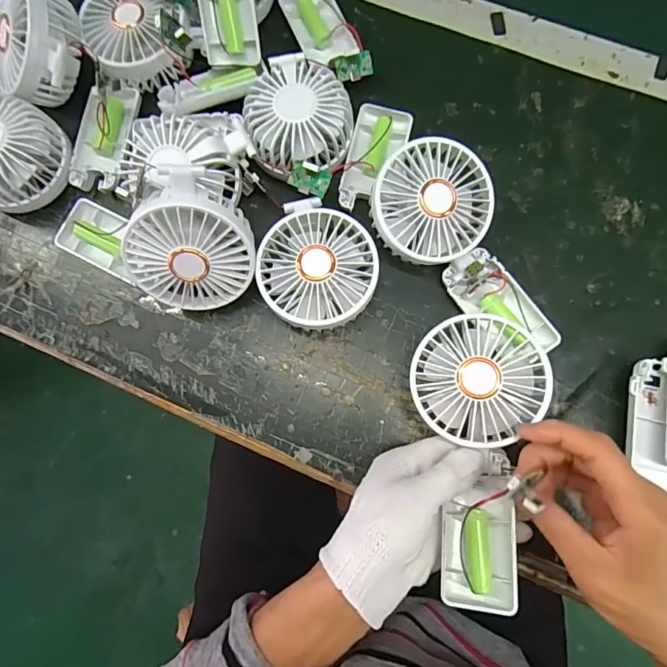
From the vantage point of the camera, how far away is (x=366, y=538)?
0.25 m

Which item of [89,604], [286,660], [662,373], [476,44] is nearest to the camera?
[286,660]

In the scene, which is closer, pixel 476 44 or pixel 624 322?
pixel 624 322

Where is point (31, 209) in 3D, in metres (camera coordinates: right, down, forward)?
(-0.255, -0.104, 0.370)

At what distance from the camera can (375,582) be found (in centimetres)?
24.5

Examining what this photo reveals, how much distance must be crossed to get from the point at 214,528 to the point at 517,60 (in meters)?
0.53

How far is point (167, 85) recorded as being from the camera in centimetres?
38.4

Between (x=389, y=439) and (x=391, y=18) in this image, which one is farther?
(x=391, y=18)

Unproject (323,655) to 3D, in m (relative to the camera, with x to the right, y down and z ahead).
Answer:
(-0.006, 0.185, 0.252)

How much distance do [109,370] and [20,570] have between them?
3.515ft

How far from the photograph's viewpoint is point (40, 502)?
109.9cm

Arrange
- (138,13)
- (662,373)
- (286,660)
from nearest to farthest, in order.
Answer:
(286,660)
(662,373)
(138,13)

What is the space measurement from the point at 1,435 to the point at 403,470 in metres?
1.24

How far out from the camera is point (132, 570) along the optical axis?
3.427 ft

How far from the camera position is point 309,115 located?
0.33 meters

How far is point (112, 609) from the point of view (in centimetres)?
102.7

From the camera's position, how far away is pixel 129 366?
348 millimetres

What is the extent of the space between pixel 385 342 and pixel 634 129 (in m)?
0.28

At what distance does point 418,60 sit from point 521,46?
9.3 centimetres

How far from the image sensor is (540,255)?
0.35m

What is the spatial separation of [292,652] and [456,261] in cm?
27.8

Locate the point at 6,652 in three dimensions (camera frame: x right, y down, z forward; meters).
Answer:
(-0.771, 0.753, 1.037)

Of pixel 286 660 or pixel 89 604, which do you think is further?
pixel 89 604
